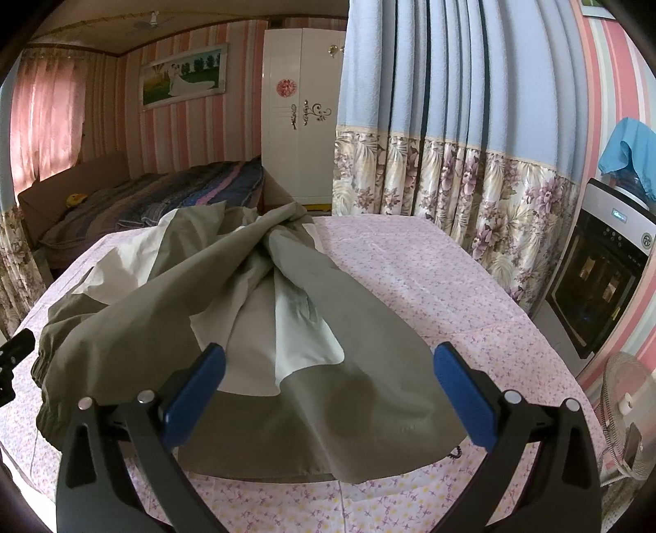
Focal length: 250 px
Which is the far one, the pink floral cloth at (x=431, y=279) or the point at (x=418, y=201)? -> the point at (x=418, y=201)
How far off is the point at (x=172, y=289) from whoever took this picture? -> 193 mm
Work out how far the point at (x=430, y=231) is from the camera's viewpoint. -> 601 mm
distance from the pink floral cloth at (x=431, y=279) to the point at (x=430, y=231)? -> 235 mm
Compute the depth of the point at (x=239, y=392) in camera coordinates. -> 213 mm
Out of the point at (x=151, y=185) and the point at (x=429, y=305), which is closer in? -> the point at (x=429, y=305)
